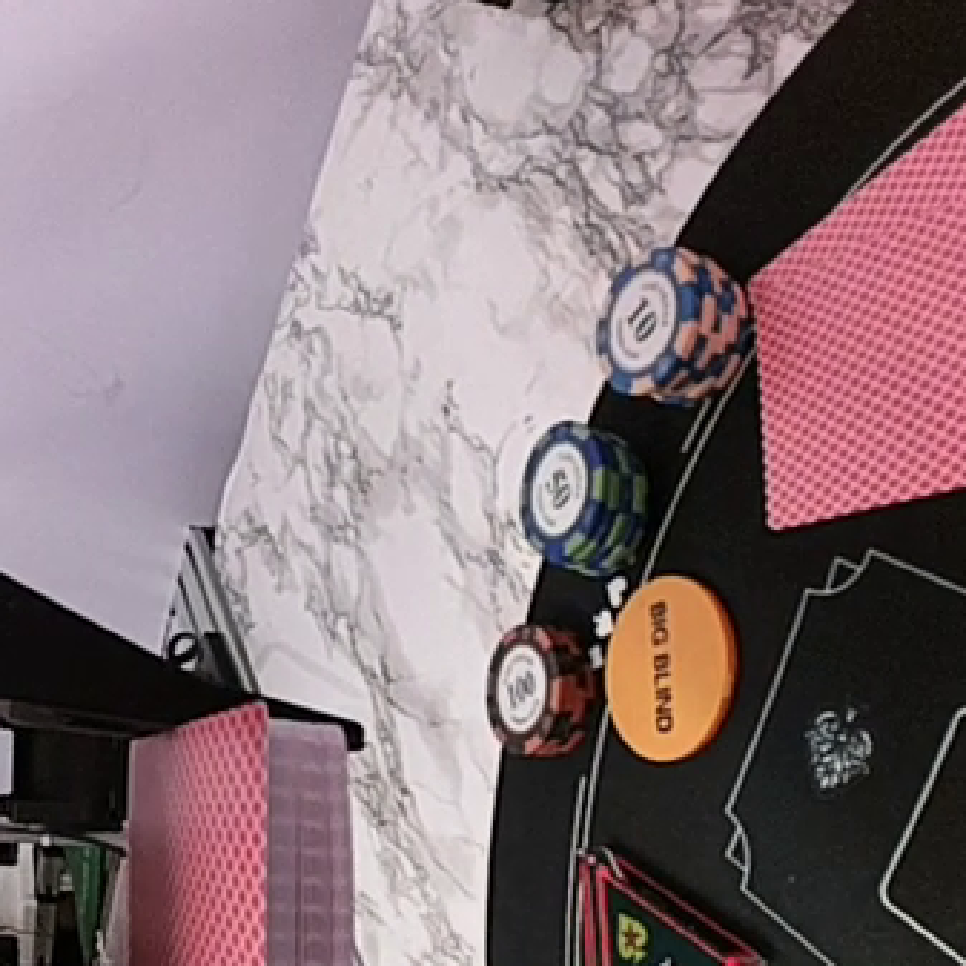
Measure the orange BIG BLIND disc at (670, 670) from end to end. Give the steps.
Real span ≈ 4.8 cm
Edge pixels: (670, 577), (670, 761)
Span in pixels = 761 − 577 = 184 px
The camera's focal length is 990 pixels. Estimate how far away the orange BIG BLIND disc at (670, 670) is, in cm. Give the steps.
Distance from the camera = focal length × real span / span in pixels = 990 × 4.8 / 184 = 25.8 cm
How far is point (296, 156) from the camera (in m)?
0.60
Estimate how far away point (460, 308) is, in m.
0.39
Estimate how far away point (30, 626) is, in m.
0.16
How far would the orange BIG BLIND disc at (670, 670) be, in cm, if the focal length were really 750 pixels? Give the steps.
Distance from the camera = focal length × real span / span in pixels = 750 × 4.8 / 184 = 19.6 cm
